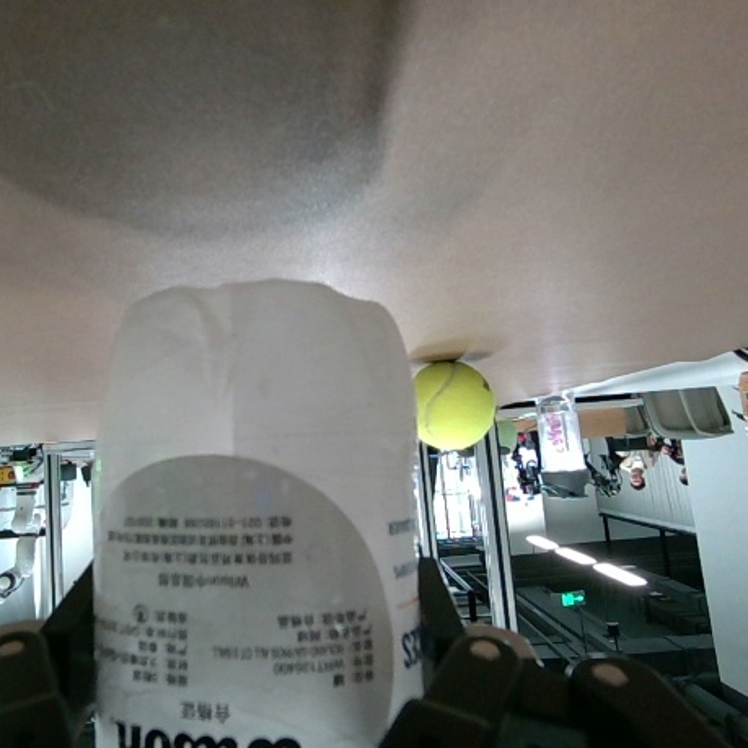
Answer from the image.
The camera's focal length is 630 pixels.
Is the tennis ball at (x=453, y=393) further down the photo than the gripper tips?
No.

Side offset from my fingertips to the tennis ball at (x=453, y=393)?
12 cm right to line up with the tennis ball at (x=453, y=393).

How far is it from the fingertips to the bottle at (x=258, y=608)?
That's about 6 cm.

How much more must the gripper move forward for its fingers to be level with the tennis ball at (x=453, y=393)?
Around 29 cm to go.

